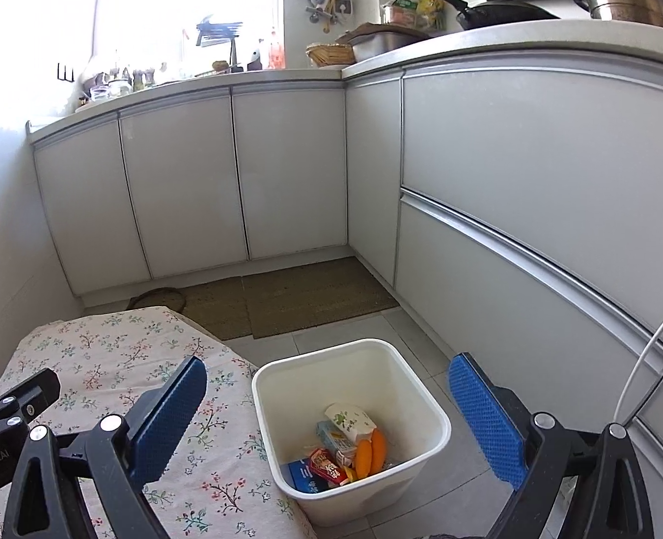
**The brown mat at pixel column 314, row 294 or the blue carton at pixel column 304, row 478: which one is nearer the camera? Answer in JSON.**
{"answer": "blue carton"}

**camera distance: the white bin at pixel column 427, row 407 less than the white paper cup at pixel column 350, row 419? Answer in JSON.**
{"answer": true}

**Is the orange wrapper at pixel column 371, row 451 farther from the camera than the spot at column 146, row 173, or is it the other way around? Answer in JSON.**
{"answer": "spot at column 146, row 173"}

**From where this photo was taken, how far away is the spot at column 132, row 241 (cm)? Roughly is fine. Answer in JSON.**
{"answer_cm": 94}

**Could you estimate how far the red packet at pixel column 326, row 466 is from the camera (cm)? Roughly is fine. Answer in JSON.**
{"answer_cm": 41}

